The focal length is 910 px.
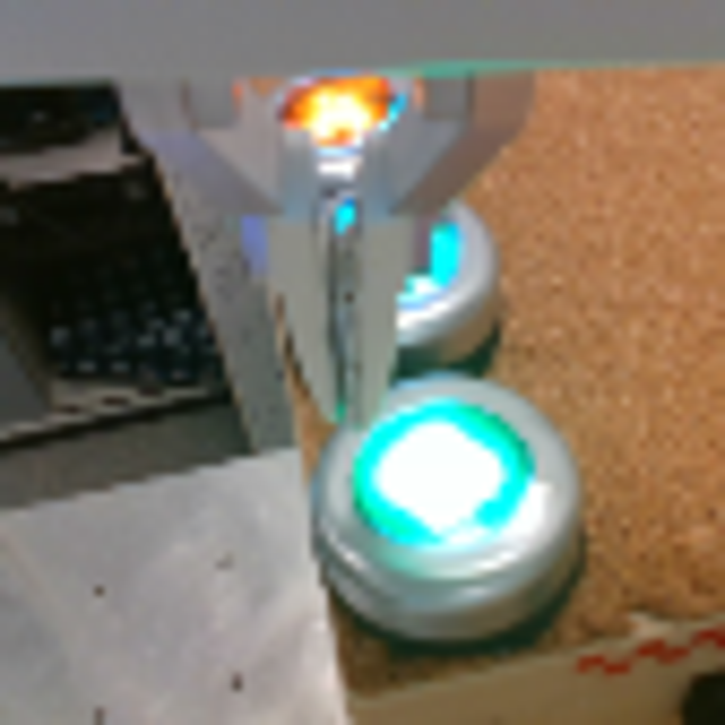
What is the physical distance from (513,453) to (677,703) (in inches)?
4.43

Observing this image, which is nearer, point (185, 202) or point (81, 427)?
point (185, 202)

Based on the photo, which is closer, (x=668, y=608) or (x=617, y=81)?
(x=668, y=608)

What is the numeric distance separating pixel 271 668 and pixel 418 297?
49.0 centimetres

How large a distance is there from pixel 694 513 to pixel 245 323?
46.17 inches

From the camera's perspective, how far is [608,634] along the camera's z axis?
23.0 centimetres

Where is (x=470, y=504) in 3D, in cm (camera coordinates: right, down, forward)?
(2.3, 3.3, 21.3)

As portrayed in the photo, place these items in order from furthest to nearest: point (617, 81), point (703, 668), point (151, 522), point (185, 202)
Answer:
1. point (185, 202)
2. point (151, 522)
3. point (617, 81)
4. point (703, 668)

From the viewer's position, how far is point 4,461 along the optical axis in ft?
5.919

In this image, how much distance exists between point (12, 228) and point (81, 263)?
29.3 centimetres

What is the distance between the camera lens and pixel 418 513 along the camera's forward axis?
21.3 cm

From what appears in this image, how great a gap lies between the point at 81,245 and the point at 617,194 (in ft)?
4.855

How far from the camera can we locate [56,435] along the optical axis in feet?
5.941

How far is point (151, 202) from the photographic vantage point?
5.440 ft

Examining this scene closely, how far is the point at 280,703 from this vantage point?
0.657 m

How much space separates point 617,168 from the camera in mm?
342

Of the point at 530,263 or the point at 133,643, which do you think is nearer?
the point at 530,263

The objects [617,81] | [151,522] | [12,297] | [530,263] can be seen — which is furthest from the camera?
[12,297]

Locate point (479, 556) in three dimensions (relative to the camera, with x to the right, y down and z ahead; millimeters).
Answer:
(25, 44, 207)

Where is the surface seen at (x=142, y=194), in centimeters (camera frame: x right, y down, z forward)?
(-41.2, -30.6, 164.1)

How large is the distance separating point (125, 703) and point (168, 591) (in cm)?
8.9

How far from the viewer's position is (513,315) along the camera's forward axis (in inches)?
11.82

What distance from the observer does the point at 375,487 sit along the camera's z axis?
0.720 feet
